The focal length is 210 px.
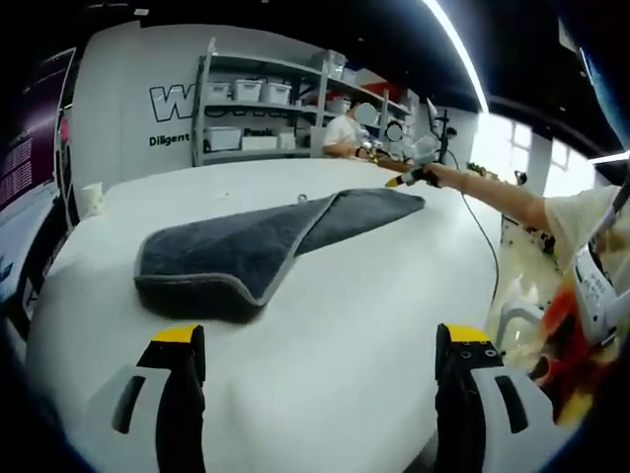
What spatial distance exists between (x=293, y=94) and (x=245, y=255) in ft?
10.735

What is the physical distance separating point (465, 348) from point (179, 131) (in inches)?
112.27

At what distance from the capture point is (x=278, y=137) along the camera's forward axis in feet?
8.351

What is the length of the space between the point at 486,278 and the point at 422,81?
5544mm

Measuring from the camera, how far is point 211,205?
443 millimetres

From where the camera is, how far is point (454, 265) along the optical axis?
306 millimetres

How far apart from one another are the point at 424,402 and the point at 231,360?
0.540 feet

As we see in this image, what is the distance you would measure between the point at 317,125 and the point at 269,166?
187.8 cm

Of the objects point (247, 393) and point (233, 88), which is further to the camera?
point (233, 88)

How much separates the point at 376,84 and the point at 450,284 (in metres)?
4.840

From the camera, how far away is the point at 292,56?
7.443 feet

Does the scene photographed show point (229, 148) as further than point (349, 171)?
Yes

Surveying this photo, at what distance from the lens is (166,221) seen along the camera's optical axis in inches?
13.86

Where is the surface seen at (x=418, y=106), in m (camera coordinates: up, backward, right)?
(3.395, -4.192, 2.665)

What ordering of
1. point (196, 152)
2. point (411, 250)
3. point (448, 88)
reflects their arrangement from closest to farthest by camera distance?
1. point (411, 250)
2. point (196, 152)
3. point (448, 88)

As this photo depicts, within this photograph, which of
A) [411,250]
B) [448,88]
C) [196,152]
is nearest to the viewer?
[411,250]

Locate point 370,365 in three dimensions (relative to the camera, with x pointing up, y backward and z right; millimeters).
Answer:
(-112, -152, 48)

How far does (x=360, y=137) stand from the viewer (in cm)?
160.5

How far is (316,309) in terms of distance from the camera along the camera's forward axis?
0.210 metres

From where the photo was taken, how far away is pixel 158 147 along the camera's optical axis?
5.956 ft

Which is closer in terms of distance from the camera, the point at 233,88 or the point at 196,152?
the point at 233,88

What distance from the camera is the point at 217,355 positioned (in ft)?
0.474

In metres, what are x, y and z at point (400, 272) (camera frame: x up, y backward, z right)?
(-0.051, -0.282, 0.123)
